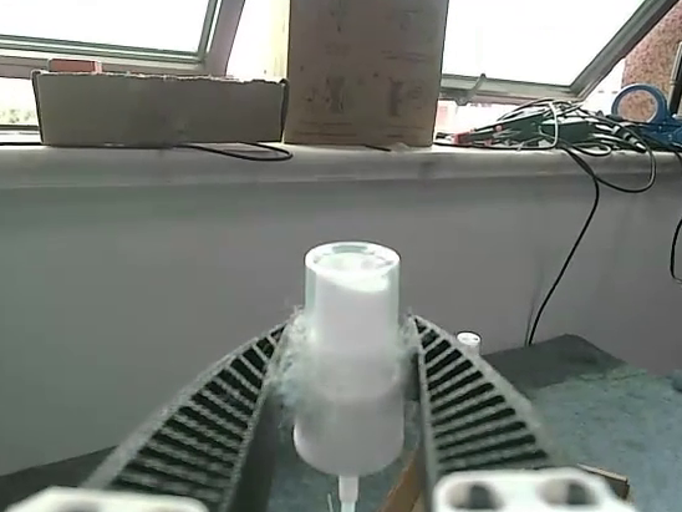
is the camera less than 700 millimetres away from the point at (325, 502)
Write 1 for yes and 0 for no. 1
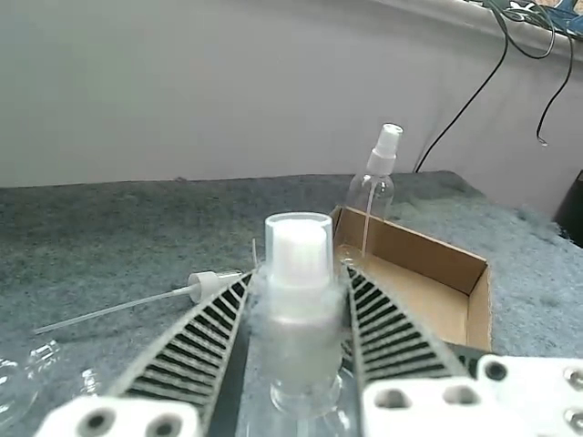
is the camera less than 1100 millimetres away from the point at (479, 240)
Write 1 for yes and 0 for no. 1
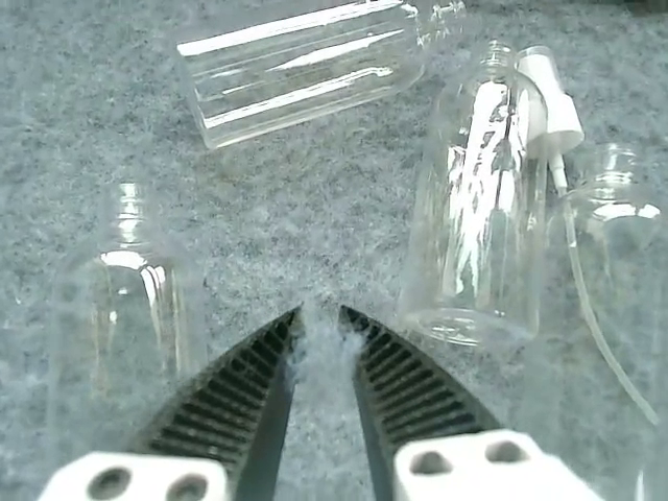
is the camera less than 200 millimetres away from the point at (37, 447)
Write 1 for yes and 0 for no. 1
